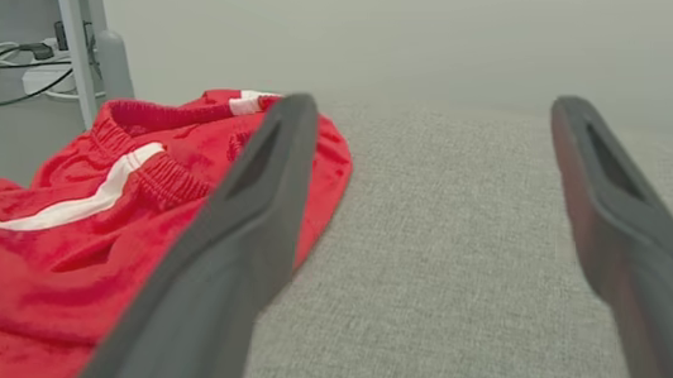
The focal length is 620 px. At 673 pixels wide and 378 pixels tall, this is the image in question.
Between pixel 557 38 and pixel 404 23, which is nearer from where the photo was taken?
pixel 557 38

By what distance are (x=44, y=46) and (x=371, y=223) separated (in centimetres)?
137.3

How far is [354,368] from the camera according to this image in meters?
0.269

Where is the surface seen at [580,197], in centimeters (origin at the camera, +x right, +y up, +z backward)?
(3.4, -0.2, -8.5)

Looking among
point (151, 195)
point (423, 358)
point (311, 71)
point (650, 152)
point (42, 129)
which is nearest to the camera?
point (423, 358)

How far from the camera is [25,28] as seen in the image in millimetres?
1646

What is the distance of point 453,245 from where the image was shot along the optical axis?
322 millimetres

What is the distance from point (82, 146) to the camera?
41.8 centimetres

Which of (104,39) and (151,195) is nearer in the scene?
(151,195)

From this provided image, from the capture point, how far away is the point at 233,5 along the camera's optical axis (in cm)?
84.5

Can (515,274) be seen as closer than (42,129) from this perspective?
Yes

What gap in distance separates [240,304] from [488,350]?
20.9 cm

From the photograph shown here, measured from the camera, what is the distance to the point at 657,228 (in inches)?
2.87

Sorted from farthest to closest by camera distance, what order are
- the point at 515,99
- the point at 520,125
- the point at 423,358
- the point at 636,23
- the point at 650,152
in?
the point at 515,99, the point at 636,23, the point at 520,125, the point at 650,152, the point at 423,358

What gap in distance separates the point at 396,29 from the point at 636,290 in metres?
0.727

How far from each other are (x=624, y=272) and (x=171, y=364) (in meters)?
0.051

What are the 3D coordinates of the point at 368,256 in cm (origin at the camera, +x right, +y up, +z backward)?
(1.7, -3.3, -32.2)

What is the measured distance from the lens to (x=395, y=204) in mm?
358

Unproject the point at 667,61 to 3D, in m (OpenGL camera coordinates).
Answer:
(0.376, 0.140, -0.644)

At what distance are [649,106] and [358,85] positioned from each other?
14.78 inches

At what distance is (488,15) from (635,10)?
0.171 m

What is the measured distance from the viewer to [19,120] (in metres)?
1.272

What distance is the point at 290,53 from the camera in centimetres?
85.1
